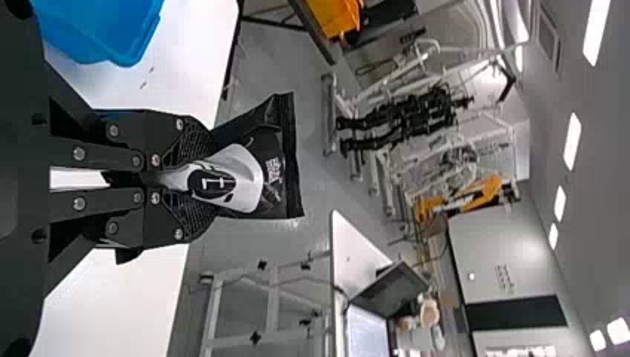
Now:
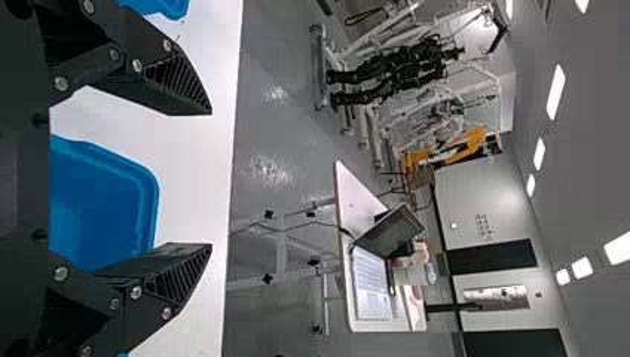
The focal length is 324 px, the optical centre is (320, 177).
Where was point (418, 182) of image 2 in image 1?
[430, 230]
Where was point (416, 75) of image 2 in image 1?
[426, 122]
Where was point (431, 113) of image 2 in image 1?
[443, 161]
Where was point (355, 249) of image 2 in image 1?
[350, 309]
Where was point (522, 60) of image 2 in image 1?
[535, 108]
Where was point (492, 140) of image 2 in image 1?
[508, 188]
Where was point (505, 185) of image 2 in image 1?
[526, 234]
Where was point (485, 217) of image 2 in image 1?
[505, 269]
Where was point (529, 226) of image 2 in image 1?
[555, 280]
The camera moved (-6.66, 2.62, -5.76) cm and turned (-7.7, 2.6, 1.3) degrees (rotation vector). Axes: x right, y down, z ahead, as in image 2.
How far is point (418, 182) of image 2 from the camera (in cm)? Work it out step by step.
In image 1: (430, 230)
Lens distortion: small
Corrected for the turn = (430, 230) rotated by (7.7, -2.6, -1.3) degrees = (413, 183)
Shift in x = 413 − 418 = -5 px, too small to triangulate
Depth ≈ 453.2 cm
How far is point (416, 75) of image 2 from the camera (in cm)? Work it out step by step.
In image 1: (426, 122)
Lens distortion: small
Corrected for the turn = (426, 122) rotated by (7.7, -2.6, -1.3) degrees = (411, 75)
Shift in x = 411 − 416 = -5 px, too small to triangulate
Depth ≈ 312.5 cm
